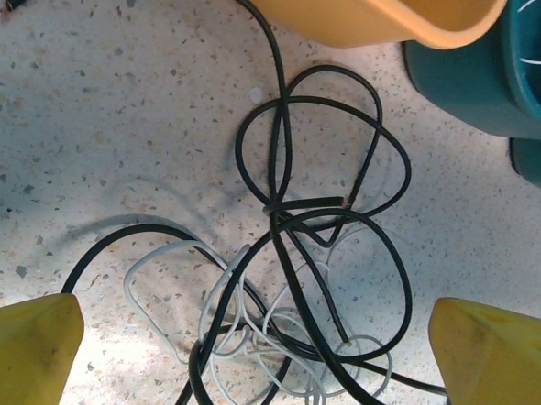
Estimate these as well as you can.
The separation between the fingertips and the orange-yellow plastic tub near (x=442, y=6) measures 15.4cm.
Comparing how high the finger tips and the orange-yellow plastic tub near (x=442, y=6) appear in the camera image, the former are lower.
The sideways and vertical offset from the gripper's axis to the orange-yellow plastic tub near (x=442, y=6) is 8.2cm to the right and 7.2cm up.
